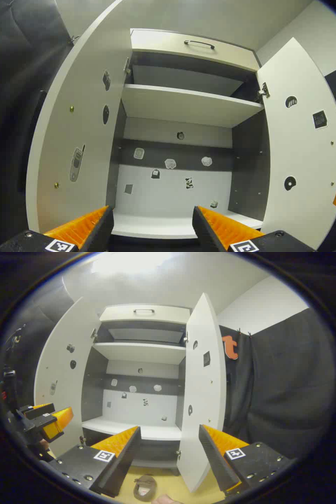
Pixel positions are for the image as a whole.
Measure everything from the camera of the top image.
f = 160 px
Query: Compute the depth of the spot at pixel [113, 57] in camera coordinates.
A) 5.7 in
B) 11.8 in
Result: B)
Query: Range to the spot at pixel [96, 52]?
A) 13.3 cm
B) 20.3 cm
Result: B)
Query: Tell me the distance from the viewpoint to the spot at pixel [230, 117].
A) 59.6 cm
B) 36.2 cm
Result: A)
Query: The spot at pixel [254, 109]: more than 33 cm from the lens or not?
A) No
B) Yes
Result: B)
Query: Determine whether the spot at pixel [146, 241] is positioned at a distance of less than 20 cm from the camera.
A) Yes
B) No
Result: B)
